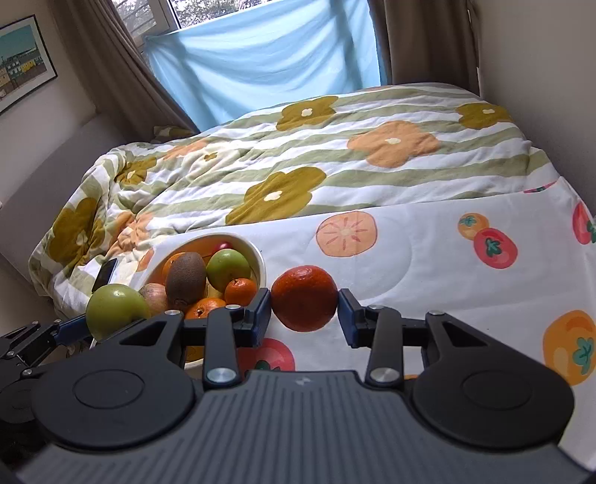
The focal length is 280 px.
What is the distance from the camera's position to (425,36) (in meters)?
1.02

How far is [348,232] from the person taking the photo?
36.1 centimetres

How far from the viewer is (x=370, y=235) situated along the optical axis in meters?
0.35

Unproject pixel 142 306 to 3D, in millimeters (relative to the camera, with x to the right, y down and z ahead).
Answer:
(-123, 59, 184)

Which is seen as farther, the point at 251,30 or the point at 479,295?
the point at 251,30

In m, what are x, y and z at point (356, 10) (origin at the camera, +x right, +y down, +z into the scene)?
(0.288, -1.152, 1.100)

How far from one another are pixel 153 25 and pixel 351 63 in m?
1.21

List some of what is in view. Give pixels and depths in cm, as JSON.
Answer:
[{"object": "white fruit-print cloth", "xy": [428, 260], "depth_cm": 29.6}, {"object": "green apple", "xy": [228, 264], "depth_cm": 30.9}, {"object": "kiwi", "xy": [184, 271], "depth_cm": 28.7}, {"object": "bowl", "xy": [257, 253], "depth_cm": 32.8}, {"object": "orange mandarin", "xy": [304, 298], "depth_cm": 13.0}]

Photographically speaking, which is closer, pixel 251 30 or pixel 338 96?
pixel 338 96

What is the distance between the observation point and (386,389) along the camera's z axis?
5.3 centimetres

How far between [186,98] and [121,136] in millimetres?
490

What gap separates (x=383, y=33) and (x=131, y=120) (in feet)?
5.17

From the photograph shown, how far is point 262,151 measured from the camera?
3.343 feet

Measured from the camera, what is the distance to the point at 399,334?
7.6 cm

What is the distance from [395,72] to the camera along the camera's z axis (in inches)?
47.30

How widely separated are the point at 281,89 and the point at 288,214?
108.5 centimetres

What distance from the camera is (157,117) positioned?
59.65 inches

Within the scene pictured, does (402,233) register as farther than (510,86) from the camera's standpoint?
No
